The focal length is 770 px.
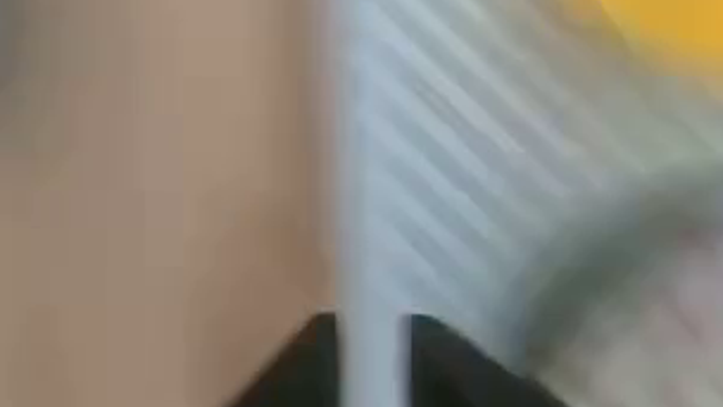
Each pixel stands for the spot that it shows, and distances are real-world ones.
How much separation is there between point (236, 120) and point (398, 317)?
15.6cm

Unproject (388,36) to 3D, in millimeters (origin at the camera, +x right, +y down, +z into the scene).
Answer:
(7, -46, 220)

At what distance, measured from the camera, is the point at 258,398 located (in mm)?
77

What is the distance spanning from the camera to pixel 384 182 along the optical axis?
22.1 cm

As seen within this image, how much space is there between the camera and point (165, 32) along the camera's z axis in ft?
1.107

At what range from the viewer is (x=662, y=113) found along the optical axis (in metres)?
0.235

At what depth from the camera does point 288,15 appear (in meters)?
0.349

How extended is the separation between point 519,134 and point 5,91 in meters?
0.223

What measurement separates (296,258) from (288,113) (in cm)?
6.6

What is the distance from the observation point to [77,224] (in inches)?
13.26

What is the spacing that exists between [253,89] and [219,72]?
0.016 m

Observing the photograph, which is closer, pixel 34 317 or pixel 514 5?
pixel 514 5

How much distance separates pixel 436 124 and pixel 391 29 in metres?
0.029

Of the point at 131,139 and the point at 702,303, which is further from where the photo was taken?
the point at 131,139

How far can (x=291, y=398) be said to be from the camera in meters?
0.077

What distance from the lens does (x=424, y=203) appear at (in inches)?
8.77

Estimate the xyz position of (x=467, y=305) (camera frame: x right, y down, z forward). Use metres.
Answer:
(0.030, 0.030, 0.227)

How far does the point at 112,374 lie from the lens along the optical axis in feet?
1.127

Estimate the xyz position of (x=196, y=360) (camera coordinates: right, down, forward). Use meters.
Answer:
(-0.077, 0.073, 0.351)

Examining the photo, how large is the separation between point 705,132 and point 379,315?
110 millimetres

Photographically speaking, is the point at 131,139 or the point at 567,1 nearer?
the point at 567,1
